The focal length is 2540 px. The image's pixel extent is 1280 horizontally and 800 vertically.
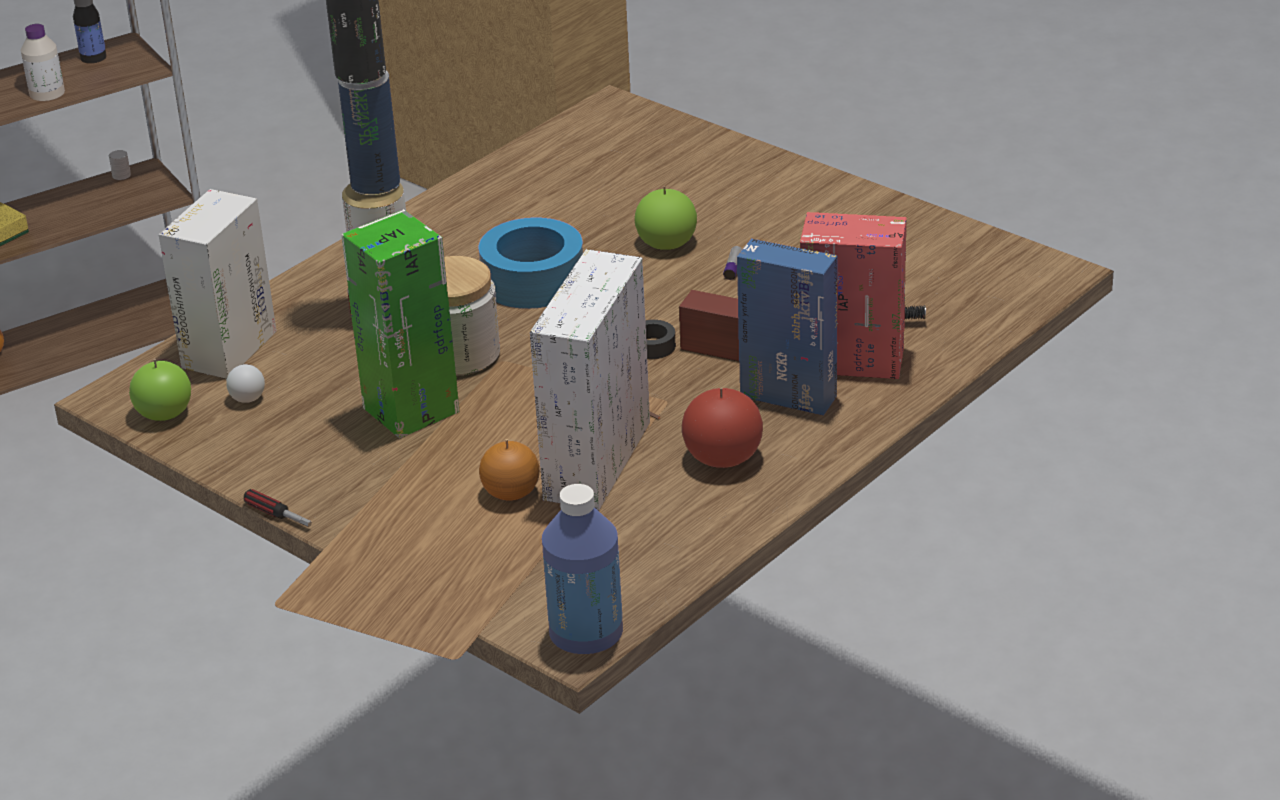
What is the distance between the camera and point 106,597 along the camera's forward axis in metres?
3.768

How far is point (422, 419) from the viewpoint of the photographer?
2602mm

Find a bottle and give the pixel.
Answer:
[582,575]

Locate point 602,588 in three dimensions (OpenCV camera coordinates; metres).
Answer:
(-0.034, 0.168, 2.269)

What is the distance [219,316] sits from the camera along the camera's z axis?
104.55 inches

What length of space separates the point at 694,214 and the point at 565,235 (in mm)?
151

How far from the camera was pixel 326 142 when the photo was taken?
4.896 meters

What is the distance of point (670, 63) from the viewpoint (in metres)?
5.108

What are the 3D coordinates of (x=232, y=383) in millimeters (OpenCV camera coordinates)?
(-423, -17, 2638)

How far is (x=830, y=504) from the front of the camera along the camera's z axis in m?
2.500

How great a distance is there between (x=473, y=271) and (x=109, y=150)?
242.4cm

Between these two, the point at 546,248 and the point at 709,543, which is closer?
the point at 709,543

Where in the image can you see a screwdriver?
(272,506)

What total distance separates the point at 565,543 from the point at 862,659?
55.51 inches

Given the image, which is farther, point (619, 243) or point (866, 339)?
point (619, 243)

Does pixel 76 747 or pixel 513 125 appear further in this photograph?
pixel 513 125

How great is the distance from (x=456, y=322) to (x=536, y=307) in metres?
0.167

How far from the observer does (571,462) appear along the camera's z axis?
2.459 m

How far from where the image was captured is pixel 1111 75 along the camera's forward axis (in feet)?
16.366
